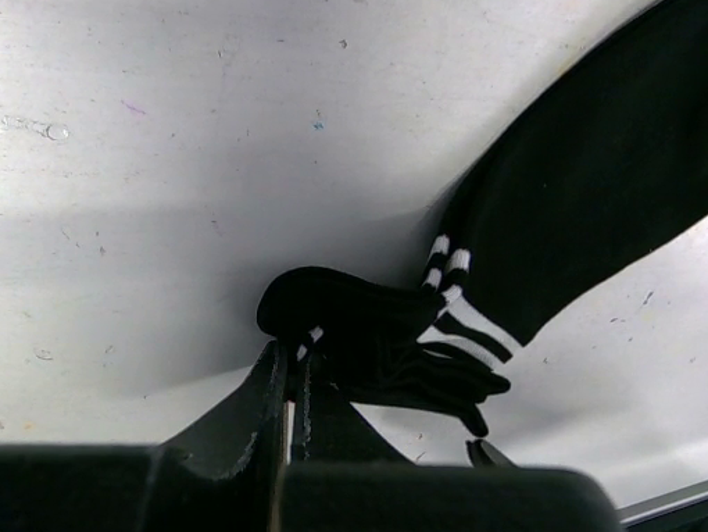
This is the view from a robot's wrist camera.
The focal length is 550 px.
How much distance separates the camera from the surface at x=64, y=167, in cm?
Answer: The surface at x=64, y=167 sits about 10.2 centimetres away.
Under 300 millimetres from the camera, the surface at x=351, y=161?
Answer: yep
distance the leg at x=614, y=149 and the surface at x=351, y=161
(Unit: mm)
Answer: I get 81 millimetres.
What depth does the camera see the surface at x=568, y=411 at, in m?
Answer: I'd say 0.246 metres.
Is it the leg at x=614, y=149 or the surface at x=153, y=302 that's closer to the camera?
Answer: Should be the surface at x=153, y=302.
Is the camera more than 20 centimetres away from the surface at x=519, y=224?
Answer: nope
